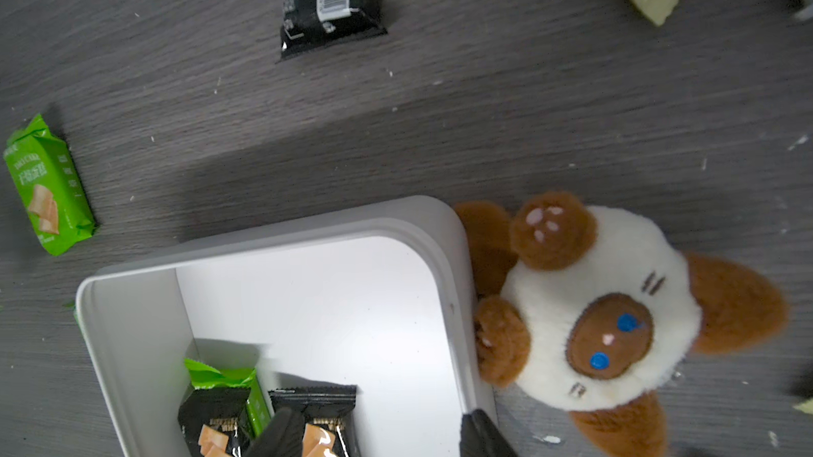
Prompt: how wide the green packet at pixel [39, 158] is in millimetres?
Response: 41 millimetres.

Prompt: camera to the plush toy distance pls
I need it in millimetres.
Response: 113 millimetres.

